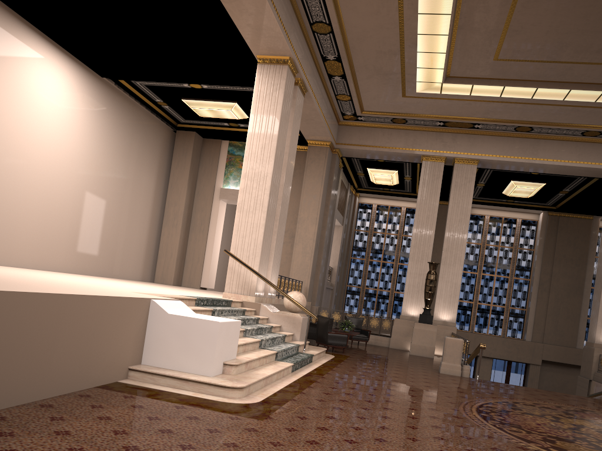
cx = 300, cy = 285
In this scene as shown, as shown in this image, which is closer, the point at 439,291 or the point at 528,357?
the point at 439,291

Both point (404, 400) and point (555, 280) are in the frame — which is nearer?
point (404, 400)

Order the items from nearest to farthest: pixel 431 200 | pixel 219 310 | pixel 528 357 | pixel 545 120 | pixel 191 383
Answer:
pixel 191 383
pixel 219 310
pixel 545 120
pixel 431 200
pixel 528 357

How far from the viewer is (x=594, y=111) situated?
1399 cm

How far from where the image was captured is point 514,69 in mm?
12559

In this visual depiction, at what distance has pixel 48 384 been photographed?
4.73 m

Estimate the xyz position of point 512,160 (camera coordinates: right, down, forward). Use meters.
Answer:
(6.62, -3.89, 16.18)

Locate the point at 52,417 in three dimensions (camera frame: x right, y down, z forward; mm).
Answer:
(-2008, 1073, 4178)

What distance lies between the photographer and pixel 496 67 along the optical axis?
12635mm

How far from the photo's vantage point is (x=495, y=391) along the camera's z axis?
9.59 m

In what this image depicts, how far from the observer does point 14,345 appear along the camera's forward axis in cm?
426

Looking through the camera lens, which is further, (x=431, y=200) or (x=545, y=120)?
(x=431, y=200)

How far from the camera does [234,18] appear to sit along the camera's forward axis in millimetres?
9938

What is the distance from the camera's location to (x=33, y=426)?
3910mm

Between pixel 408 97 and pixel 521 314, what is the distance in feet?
41.0

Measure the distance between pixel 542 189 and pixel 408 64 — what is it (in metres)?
9.56

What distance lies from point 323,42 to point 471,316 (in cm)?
1510

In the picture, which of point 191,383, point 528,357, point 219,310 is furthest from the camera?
point 528,357

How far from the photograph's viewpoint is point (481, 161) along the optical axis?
1669cm

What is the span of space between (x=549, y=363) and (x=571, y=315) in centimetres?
223

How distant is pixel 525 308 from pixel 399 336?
9.37 metres

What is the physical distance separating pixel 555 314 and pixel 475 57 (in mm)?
13582

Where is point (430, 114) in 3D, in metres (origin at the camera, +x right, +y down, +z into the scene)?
(3.96, -5.22, 15.84)
